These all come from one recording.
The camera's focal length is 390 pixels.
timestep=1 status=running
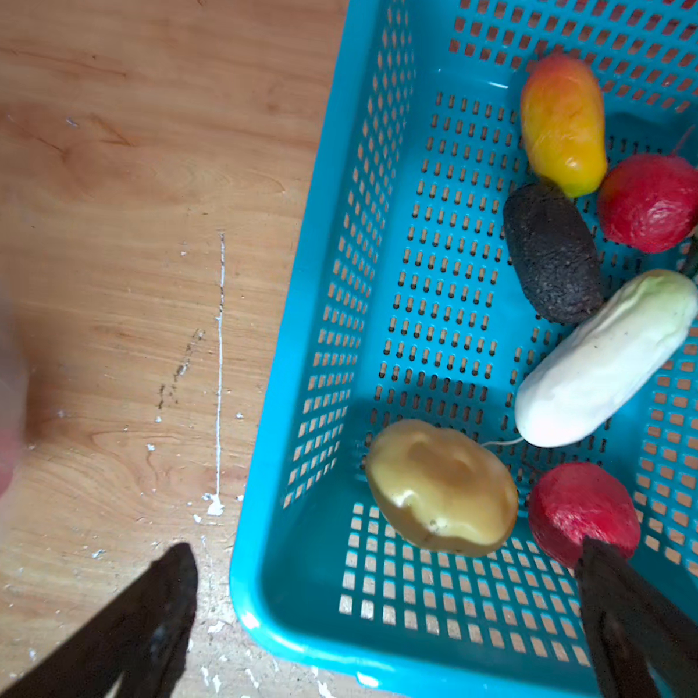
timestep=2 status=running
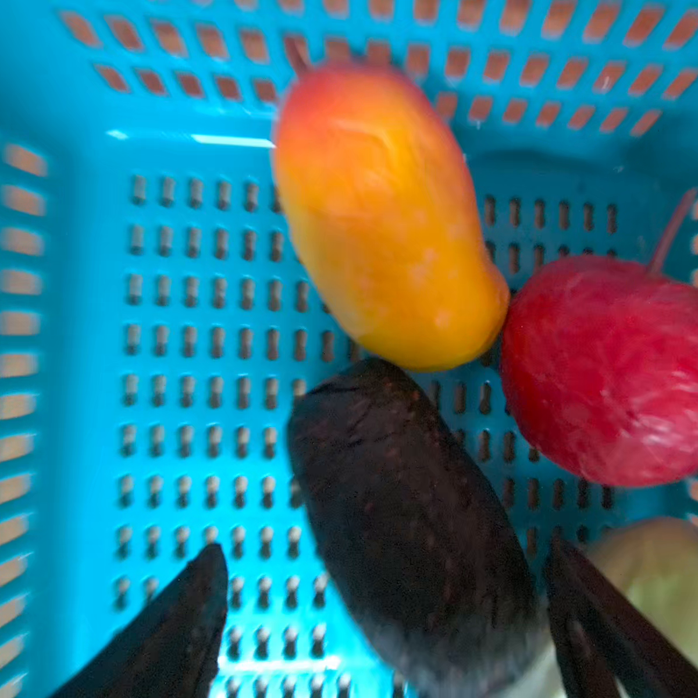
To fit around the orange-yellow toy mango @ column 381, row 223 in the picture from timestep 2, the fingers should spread 4.7 centimeters.
